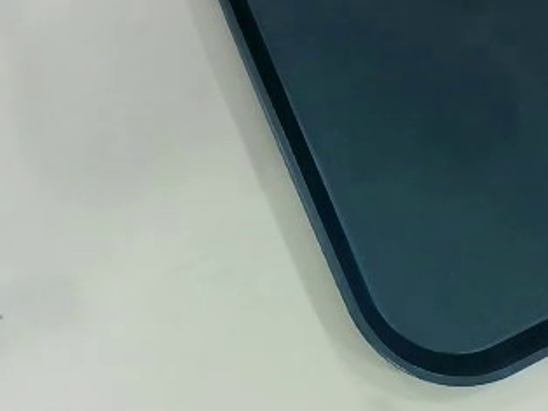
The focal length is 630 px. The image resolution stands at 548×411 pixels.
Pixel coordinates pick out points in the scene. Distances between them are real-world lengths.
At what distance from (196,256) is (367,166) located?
0.090 metres

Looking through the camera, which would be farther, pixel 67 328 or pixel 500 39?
pixel 500 39

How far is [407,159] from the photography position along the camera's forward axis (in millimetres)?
295

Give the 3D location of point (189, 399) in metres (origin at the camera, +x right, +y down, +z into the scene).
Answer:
(-0.040, 0.087, 0.277)

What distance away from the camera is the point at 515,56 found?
1.006 ft

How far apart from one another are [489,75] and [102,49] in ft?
0.642

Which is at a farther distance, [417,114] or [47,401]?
[417,114]

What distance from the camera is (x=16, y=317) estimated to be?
281 mm

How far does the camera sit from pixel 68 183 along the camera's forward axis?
29.2 cm

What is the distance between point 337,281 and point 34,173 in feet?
0.509

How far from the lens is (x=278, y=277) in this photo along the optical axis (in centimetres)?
28.7

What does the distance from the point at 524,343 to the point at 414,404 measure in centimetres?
6.1

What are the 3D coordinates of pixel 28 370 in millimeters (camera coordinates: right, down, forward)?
(-119, 74, 277)

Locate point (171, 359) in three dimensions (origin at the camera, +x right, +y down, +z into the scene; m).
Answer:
(-0.048, 0.069, 0.280)

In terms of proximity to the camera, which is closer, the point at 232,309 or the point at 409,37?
the point at 232,309

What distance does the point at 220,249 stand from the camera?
0.947ft

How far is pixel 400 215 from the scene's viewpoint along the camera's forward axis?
29.1 centimetres

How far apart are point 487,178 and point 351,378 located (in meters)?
0.118

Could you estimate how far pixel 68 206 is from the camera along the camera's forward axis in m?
0.291

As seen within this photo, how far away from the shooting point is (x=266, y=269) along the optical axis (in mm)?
288

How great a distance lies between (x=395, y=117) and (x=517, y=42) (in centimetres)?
8.2
